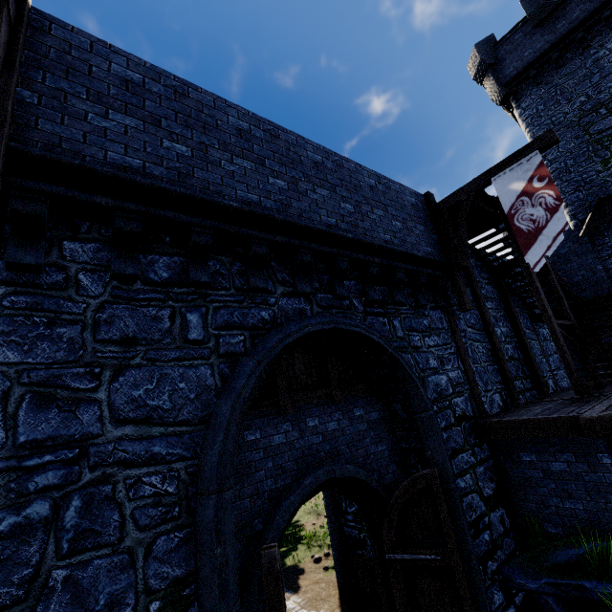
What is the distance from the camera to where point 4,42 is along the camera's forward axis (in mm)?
3537

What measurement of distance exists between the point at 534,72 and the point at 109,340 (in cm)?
2315

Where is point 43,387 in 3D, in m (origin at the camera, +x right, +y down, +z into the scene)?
(-2.85, 0.89, 3.32)

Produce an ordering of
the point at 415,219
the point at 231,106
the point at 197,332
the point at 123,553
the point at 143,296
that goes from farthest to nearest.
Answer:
the point at 415,219 → the point at 231,106 → the point at 197,332 → the point at 143,296 → the point at 123,553

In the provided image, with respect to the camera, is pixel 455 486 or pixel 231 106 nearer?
pixel 231 106

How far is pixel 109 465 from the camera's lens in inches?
135

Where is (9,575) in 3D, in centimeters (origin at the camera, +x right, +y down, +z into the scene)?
(-268, 243, 276)

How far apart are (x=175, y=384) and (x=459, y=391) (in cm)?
718

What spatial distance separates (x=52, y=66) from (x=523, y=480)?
471 inches

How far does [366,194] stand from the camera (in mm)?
7836

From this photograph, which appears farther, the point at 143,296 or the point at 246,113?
the point at 246,113

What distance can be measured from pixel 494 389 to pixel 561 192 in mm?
12568

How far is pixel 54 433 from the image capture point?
3254 mm

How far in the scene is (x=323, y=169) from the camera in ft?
23.2

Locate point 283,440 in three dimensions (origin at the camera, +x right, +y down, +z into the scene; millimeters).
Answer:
(-425, 2538, 5781)

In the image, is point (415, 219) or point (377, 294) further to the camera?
point (415, 219)

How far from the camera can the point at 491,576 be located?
644 centimetres

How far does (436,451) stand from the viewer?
258 inches

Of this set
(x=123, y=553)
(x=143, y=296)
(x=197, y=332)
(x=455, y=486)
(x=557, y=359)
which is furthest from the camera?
(x=557, y=359)

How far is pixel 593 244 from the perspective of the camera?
47.0 ft

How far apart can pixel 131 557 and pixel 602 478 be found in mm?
8671

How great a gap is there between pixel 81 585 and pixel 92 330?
8.51 ft

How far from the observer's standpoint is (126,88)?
4.68 m
